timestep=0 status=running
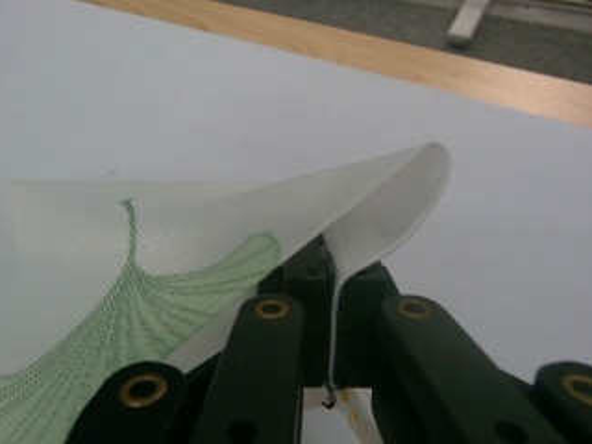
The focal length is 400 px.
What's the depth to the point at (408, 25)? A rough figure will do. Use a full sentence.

The range from the camera to the point at (408, 25) is 1.10 m.

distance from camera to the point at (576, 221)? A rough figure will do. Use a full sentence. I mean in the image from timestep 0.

The distance from the camera to the point at (576, 221) is 0.19 m.

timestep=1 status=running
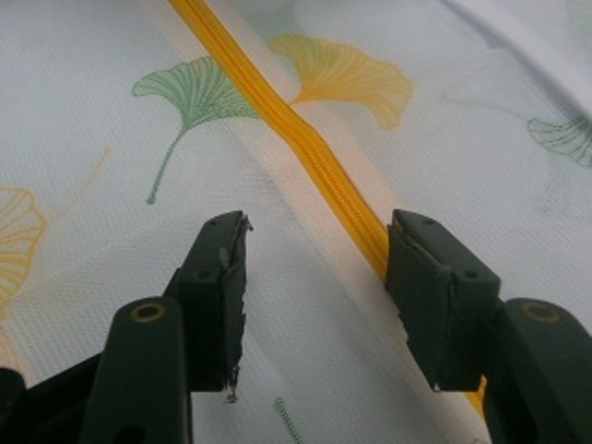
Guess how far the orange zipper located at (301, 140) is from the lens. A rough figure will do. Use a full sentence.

The scene depth at the orange zipper located at (301, 140) is 0.12 m.

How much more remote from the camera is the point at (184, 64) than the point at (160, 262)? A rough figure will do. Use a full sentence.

The distance from the camera to the point at (184, 64) minus the distance to the point at (160, 262) comes out to 0.03 m.

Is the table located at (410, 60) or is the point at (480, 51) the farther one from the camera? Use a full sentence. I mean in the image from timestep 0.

Of the table located at (410, 60) and the point at (480, 51), the one sitting further away is the point at (480, 51).

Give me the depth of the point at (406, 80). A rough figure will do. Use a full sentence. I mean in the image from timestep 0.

The estimated depth of the point at (406, 80) from the camera is 0.27 m.

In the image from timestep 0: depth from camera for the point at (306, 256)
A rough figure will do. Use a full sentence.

The camera sees the point at (306, 256) at a depth of 0.09 m.

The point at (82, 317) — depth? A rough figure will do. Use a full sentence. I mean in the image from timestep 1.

The picture puts the point at (82, 317) at a depth of 0.10 m.

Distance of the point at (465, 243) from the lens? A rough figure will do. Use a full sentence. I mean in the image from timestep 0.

Measured from the camera, the point at (465, 243) is 0.19 m away.

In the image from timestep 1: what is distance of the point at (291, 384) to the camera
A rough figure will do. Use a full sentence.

Looking through the camera, the point at (291, 384) is about 0.10 m away.

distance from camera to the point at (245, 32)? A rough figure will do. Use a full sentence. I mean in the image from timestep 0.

The camera's distance to the point at (245, 32) comes out to 0.30 m.

